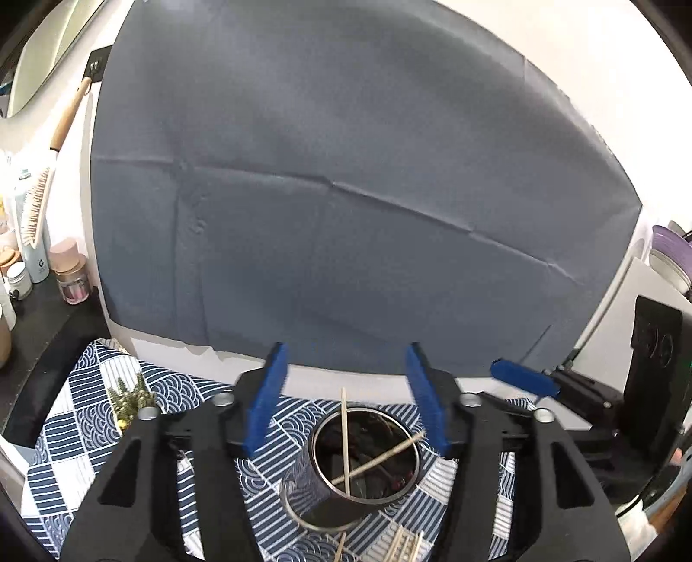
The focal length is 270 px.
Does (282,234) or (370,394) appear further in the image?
(370,394)

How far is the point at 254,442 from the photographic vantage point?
7.0 centimetres

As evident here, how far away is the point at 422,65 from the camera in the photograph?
229mm

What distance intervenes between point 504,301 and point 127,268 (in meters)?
0.646

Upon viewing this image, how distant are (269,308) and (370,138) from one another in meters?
0.267

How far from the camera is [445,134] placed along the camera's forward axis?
27.5 cm

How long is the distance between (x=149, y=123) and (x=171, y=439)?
355 millimetres

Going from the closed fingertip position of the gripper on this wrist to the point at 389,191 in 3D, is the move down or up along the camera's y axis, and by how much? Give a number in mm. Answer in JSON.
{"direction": "up", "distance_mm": 144}

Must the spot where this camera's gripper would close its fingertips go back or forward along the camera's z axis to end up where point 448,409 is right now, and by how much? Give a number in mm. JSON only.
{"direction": "back", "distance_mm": 57}

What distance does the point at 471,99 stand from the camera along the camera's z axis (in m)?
0.250

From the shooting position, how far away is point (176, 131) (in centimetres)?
23.8

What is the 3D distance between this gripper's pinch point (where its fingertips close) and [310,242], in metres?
0.223

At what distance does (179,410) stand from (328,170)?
38.2 cm

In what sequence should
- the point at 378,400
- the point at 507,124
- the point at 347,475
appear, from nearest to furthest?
the point at 347,475 → the point at 507,124 → the point at 378,400

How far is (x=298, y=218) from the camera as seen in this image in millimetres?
315

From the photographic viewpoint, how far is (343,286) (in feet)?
1.215

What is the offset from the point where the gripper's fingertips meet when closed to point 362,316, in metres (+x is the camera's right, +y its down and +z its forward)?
(0.027, 0.019, 0.271)

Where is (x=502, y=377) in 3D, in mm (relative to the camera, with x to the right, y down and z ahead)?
(120, 73, 167)

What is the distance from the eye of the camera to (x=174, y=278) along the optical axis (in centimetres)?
33.7

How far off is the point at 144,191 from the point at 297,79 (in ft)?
0.795

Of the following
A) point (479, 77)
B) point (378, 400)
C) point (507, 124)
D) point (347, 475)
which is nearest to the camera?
point (347, 475)

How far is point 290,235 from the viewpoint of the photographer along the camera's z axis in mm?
324

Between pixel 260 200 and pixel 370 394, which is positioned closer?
pixel 260 200

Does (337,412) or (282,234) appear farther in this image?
(282,234)

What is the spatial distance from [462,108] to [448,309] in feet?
1.004

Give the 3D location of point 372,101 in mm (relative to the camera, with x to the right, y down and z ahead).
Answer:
(32, -204, 251)

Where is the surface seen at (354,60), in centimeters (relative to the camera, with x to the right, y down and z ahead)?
(1.1, -24.9, 22.4)
